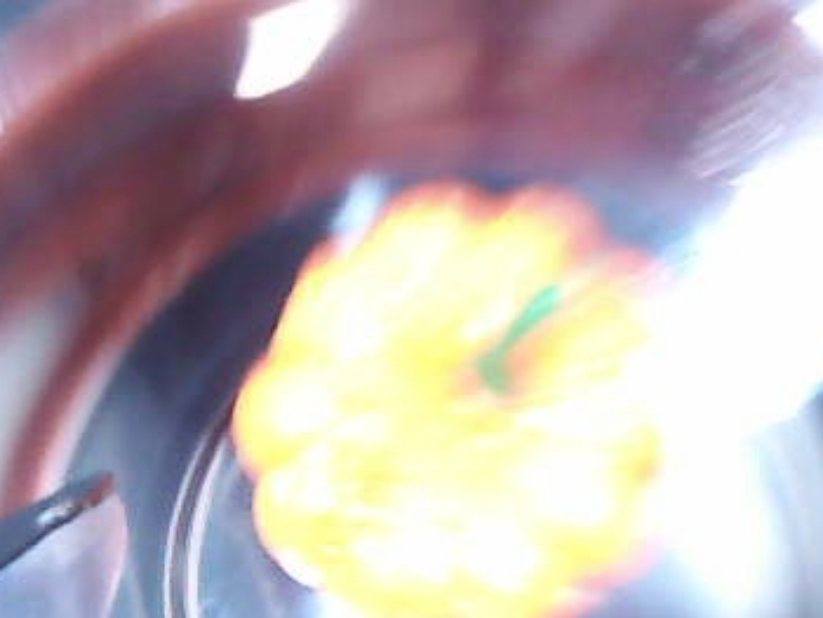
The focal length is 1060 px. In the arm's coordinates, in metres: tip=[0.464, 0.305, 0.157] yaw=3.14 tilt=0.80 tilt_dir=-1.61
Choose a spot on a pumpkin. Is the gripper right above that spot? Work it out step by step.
Pumpkin: pixel (443, 419)
Spot straight below the gripper: (481, 559)
Gap right in the picture ≈ -0.006 m
Gap up in the picture ≈ 0.022 m
Picture right, in the arm's axes = (cos(yaw), sin(yaw)) = (cos(3.14), sin(3.14)) = (-1.000, 0.002)
Picture up, in the arm's axes = (-sin(yaw), cos(yaw)) = (-0.002, -1.000)
Move = gap right × picture right + gap up × picture up = -0.006 × (-1.000, 0.002) + 0.022 × (-0.002, -1.000) = (0.006, -0.022) m
Target = tip + move = (0.464, 0.305) + (0.006, -0.022) = (0.470, 0.283) m
Distance to move = √(0.006² + (-0.022)²) = 0.023 m
Lined up (within 0.02 m)? 0.023 ≥ 0.02, so no
